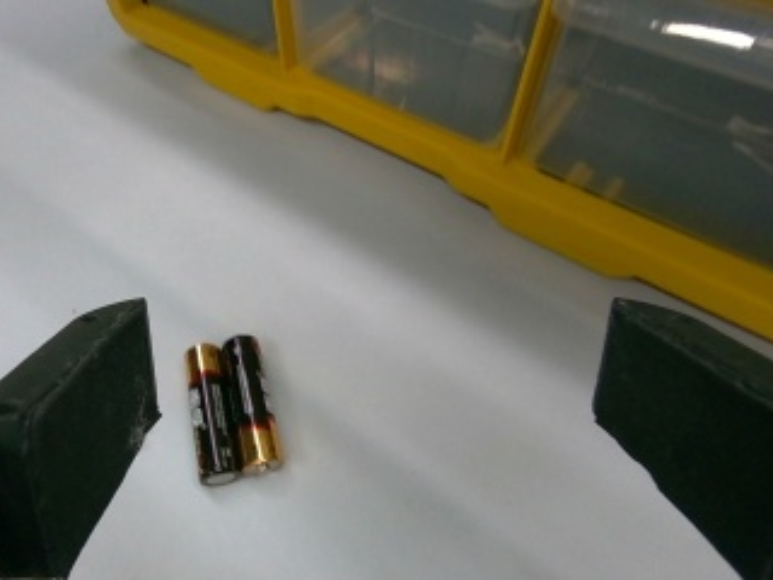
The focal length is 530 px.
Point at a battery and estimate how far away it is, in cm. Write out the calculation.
Location: (240, 349)
Endpoints: (237, 336), (263, 469)
Size in pixels = √((263 − 237)² + (469 − 336)²) = 136 px
Actual size ≈ 4.9 cm
Distance = focal length × actual size / size in pixels = 530 × 4.9 / 136 = 19.1 cm
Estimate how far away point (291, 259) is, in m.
0.23
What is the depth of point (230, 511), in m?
0.17
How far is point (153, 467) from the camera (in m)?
0.18
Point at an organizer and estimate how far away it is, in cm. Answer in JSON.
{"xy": [629, 119], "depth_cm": 17.8}
